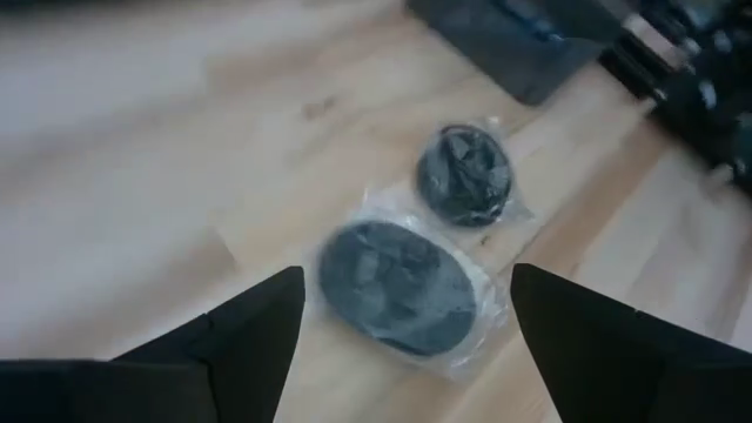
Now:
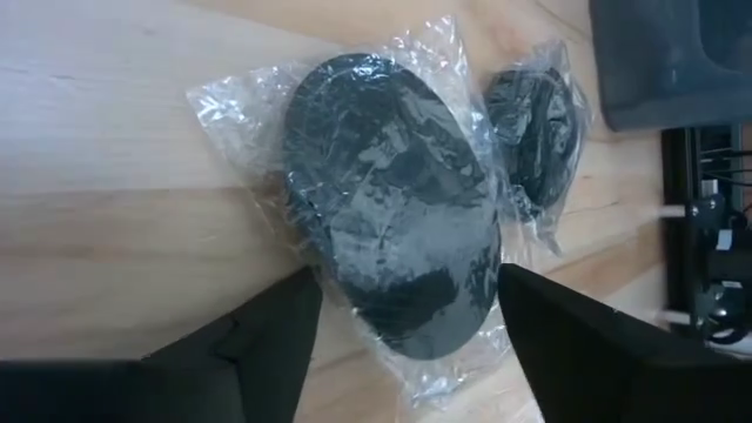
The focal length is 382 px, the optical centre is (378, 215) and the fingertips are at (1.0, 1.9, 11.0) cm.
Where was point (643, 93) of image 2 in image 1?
[534, 75]
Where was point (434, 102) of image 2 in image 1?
[382, 229]
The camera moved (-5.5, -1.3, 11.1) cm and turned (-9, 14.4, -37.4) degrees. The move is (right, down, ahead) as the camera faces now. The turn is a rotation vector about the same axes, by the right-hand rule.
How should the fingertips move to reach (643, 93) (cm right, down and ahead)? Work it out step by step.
In image 1: (534, 75)
Lens distortion: small
With the camera's turn undone = (534, 75) rotated by (9, -14.4, 37.4) degrees = (508, 115)
Disparity in x = 508 − 643 = -135 px
Pixels from centre = 508 − 378 = 130 px
Depth = (focal length × move right − pixels from centre × move ahead) ÷ disparity = (382 × (-5.5) − 130 × 11.1) ÷ (-135) = (-2101 − 1443) ÷ (-135) = -3544 ÷ (-135) = 26.3 cm
Right of the camera ≈ 18.5 cm
Down from the camera ≈ -8.5 cm
Offset = (right, down, depth) − fingertips = (18.5, -8.5, 26.3) − (1.0, 1.9, 11.0) = (17.5, -10.4, 15.3) cm
Is that point where the fingertips would close? no
